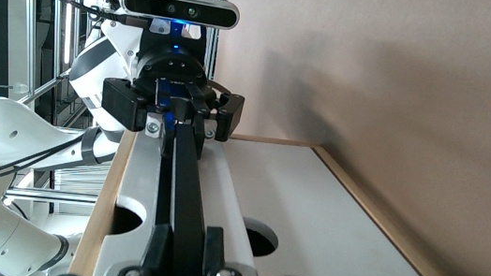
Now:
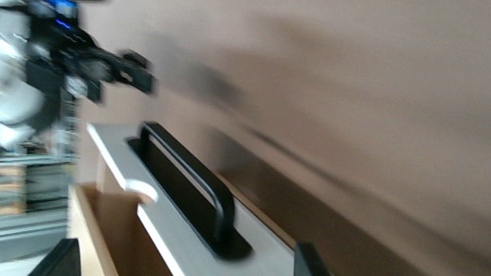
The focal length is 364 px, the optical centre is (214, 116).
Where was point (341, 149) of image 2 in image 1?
out of view
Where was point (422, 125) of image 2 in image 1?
out of view
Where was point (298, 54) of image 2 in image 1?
out of view
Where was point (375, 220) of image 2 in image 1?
out of view
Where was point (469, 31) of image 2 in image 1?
out of view
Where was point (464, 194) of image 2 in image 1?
out of view
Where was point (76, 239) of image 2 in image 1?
on the gripper
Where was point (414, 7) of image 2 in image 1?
out of view
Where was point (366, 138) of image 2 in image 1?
out of view
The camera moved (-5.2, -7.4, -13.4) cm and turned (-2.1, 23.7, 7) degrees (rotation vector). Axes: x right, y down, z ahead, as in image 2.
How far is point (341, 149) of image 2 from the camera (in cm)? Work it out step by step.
In image 1: out of view, so can't triangulate
Depth by eye ≈ 34.1 cm
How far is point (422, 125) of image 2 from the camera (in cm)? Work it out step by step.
In image 1: out of view, so can't triangulate
Depth by eye ≈ 27.6 cm
